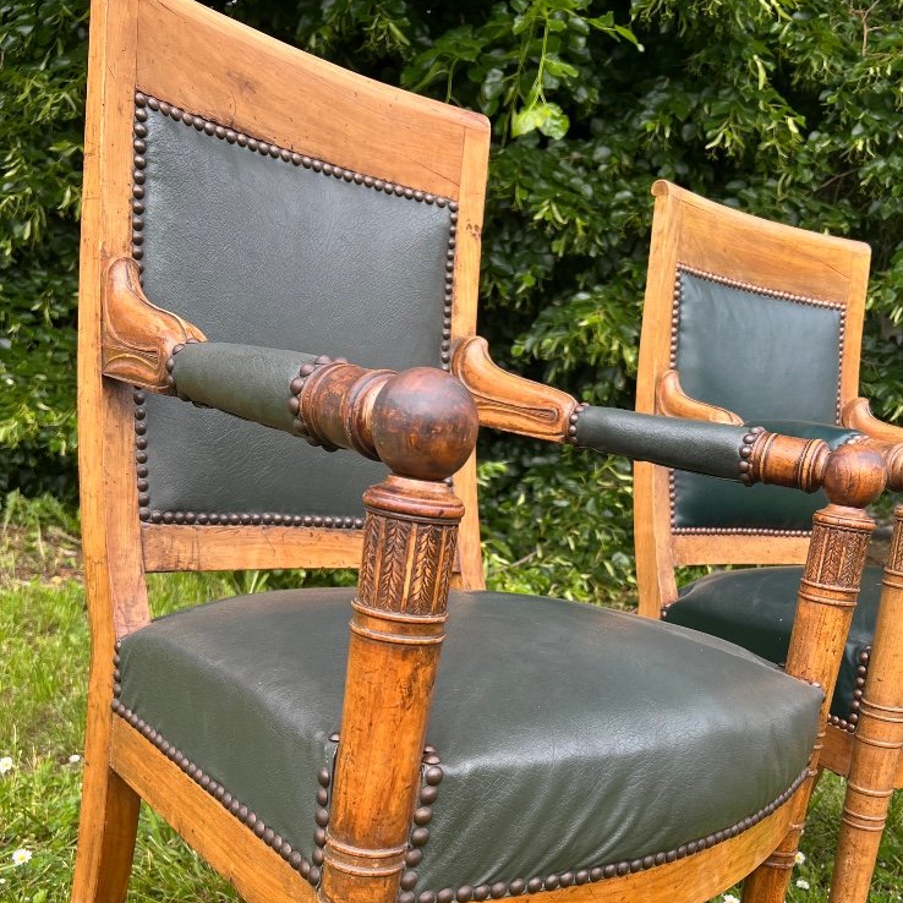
Query: If I drew a straight line from the green leather seat cushion @ (501, 731) to the tapered chair leg @ (888, 701), how long would it be (cm)? Roughly is fine.
Result: 55 cm
Query: quick q: the tapered chair leg @ (888, 701) farther from cam than the green leather seat cushion @ (501, 731)?
Result: yes
Query: Length of the straight line joining pixel (439, 863) and pixel (715, 316) (cm)? Roughly is fine.
Result: 100 cm
